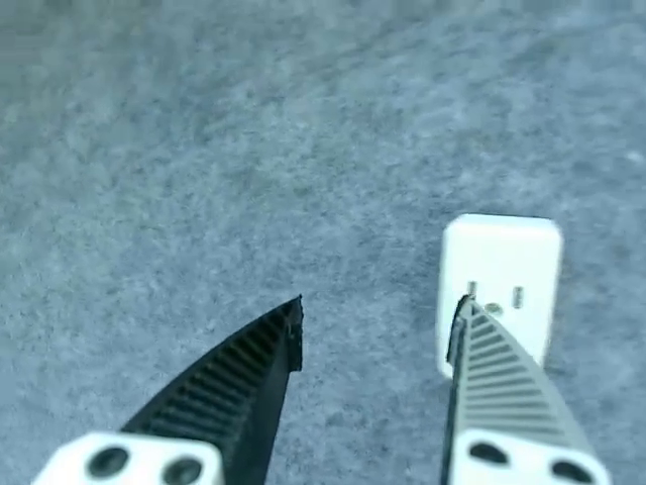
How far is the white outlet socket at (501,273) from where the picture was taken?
14.3 centimetres, roughly.

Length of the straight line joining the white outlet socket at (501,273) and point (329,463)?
Estimated: 11.1 centimetres.

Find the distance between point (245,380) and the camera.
Close to 9.7 centimetres.

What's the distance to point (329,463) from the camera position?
Around 19.3 centimetres.

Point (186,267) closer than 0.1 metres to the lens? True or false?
False

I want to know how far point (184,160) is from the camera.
It's roughly 19.5 centimetres from the lens.

